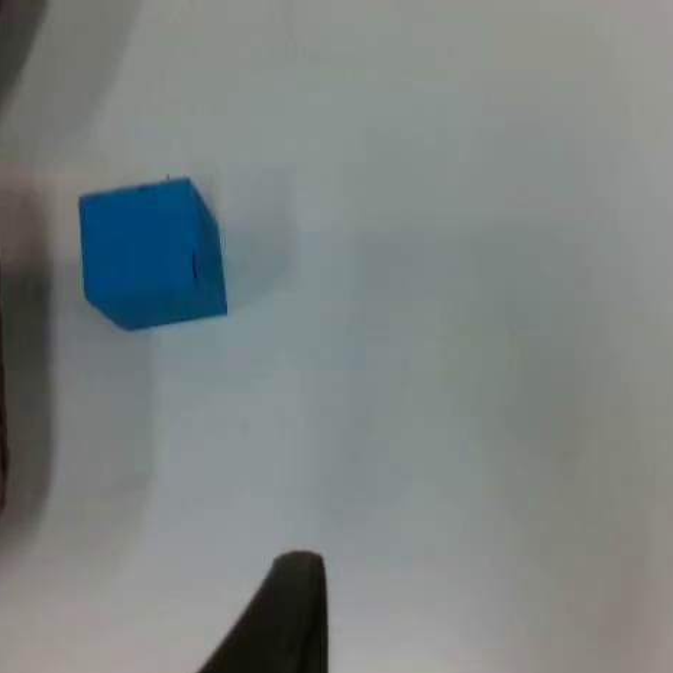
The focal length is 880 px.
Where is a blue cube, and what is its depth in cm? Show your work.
Position in the image: (149, 238)
Opposite edges: (139, 187), (161, 323)
Size in the image = sqrt((161 - 139)^2 + (323 - 187)^2) = 138 px
Physical size ≈ 6.2 cm
Distance = focal length * physical size / size in the image = 880 * 6.2 / 138 = 39.5 cm
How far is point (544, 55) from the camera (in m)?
0.440
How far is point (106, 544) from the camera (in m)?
0.395
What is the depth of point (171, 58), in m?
0.463
